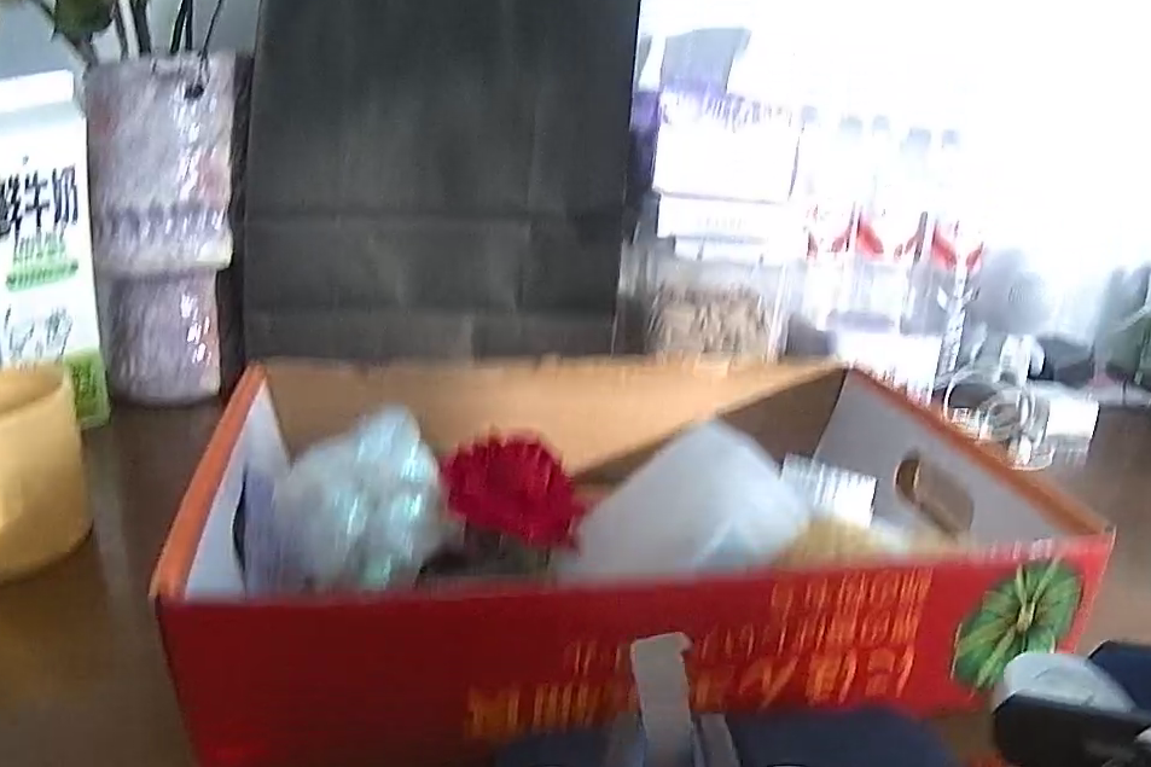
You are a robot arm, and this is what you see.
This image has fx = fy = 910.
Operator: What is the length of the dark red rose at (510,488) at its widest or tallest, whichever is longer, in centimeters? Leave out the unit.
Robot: 5.4
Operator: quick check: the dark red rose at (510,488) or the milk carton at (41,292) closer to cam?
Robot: dark red rose
